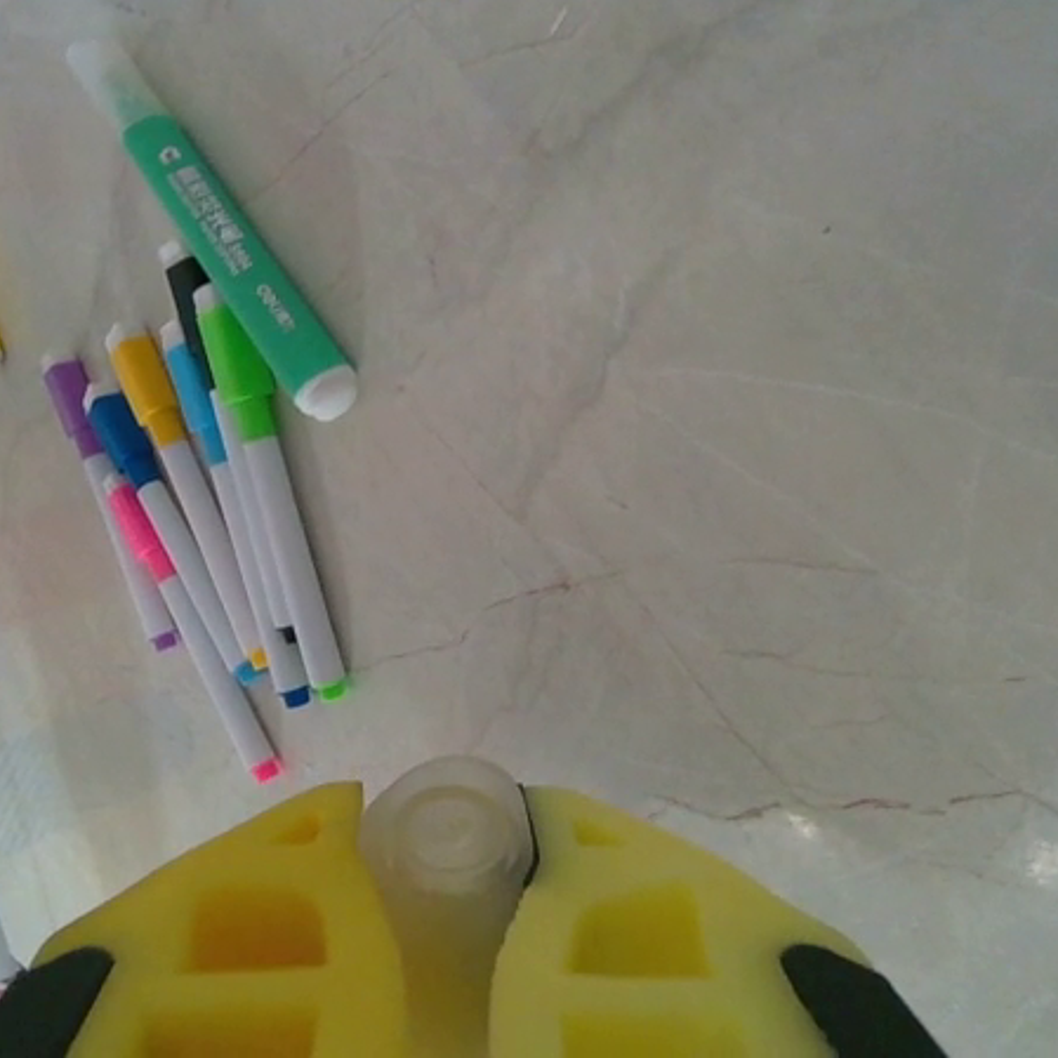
Operator: In the real world, how wide is the green highlighter at pixel (269, 305)? In millimeters, please.
Robot: 16 mm.
Operator: Which is more close to camera, the pale translucent cap at pixel (102, 67) or the green highlighter at pixel (269, 305)?
1: the pale translucent cap
2: the green highlighter
Robot: 2
